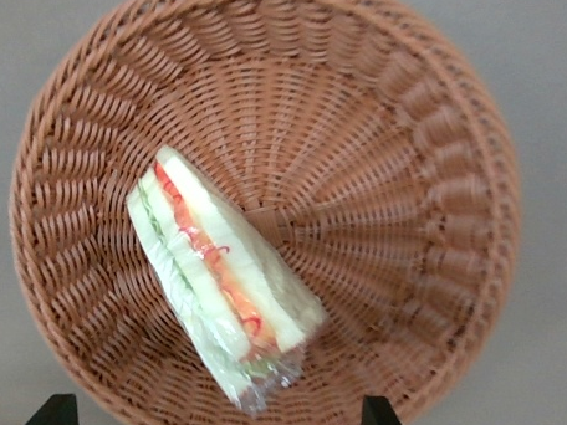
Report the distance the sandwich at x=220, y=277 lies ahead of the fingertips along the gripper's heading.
Approx. 0.076 m

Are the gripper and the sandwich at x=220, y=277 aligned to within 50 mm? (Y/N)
Y

